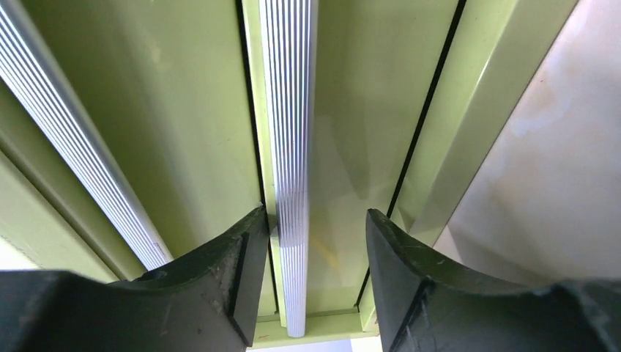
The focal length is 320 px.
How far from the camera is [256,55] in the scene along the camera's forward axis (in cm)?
8.1

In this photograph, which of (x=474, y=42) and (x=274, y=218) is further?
(x=274, y=218)

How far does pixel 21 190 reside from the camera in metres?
0.094

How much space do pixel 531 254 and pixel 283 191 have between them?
0.080 metres

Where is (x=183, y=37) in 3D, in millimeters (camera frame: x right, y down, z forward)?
(-35, -37, 83)

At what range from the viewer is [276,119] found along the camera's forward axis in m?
0.091

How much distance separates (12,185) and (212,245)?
0.199 feet

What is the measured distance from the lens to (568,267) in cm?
8.0

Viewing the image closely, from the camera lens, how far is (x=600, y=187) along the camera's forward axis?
7.1cm

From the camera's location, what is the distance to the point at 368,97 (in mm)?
104

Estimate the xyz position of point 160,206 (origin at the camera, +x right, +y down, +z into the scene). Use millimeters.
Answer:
(-64, 12, 130)

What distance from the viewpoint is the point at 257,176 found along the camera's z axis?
4.91 inches

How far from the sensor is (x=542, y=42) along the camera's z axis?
7.8 centimetres

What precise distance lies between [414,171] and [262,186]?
61mm

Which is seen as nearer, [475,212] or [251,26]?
[251,26]

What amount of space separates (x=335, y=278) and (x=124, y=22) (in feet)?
0.562

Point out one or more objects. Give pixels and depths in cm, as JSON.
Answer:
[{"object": "ribbed silver handle", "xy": [289, 147], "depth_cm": 9.9}]

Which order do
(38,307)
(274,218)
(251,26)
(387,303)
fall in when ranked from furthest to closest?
(274,218), (387,303), (251,26), (38,307)
